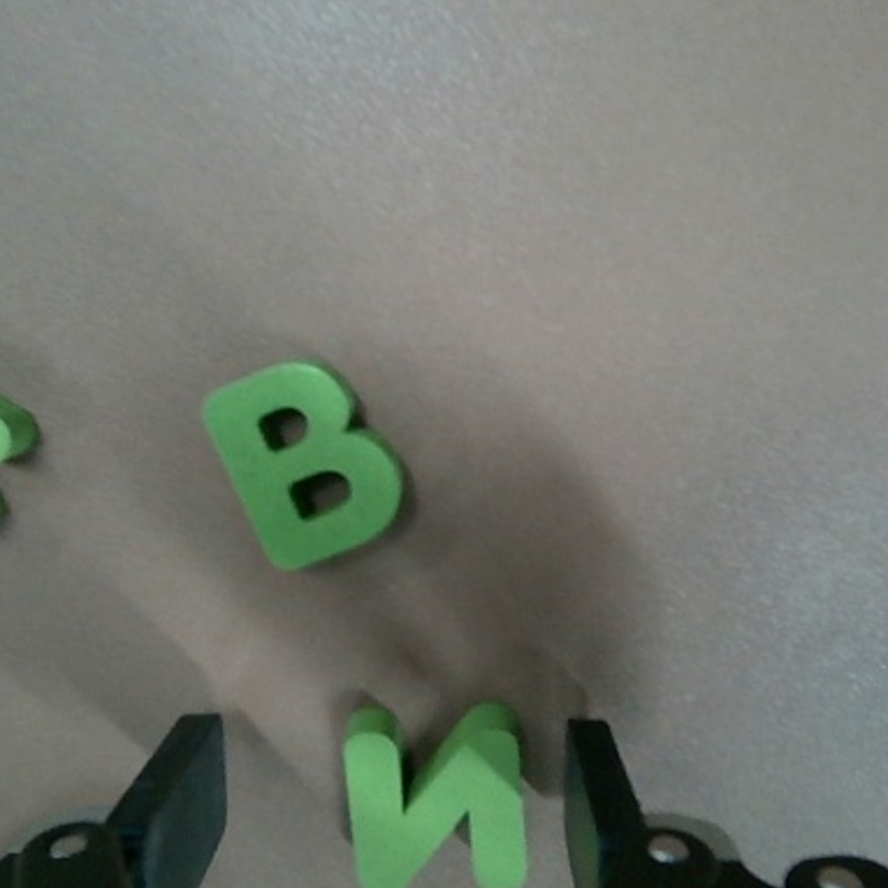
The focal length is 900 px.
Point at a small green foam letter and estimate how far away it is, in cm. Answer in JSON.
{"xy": [469, 784], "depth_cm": 14.9}
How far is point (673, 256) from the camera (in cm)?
13.7
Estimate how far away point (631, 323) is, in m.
0.140
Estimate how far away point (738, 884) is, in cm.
11.4
